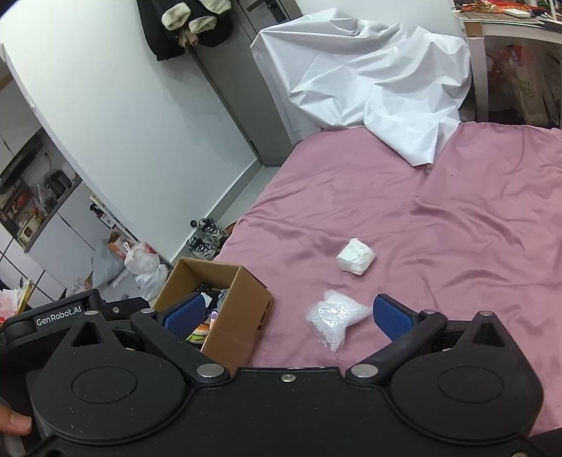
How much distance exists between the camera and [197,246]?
1.290 m

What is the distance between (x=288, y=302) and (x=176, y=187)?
4.009ft

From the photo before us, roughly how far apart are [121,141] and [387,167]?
1.250 meters

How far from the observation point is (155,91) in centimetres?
115.2

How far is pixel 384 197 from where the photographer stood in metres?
0.425

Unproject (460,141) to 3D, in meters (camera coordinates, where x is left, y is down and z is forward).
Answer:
(-0.334, -0.175, 0.407)

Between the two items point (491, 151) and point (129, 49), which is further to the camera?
point (129, 49)

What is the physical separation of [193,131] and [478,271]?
1.516 metres

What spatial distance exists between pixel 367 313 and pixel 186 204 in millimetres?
1358

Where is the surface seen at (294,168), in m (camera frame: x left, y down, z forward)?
(-0.015, -0.153, 0.628)

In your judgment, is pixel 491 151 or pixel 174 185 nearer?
pixel 491 151

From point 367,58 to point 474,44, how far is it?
1.225 feet

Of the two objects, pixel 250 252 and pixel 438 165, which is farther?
pixel 250 252

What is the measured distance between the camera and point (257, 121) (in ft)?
4.933

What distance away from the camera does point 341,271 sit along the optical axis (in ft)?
1.210

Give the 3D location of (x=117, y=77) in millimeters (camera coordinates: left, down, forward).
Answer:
(877, -793, 963)

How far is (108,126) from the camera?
1002 mm

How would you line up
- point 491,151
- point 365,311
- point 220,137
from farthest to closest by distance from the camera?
point 220,137 > point 491,151 > point 365,311

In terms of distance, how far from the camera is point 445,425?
0.033 m

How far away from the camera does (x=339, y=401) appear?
0.152 feet

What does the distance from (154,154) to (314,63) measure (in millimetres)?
981

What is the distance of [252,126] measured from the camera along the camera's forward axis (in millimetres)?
1557

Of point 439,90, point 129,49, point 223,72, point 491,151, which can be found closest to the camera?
point 491,151
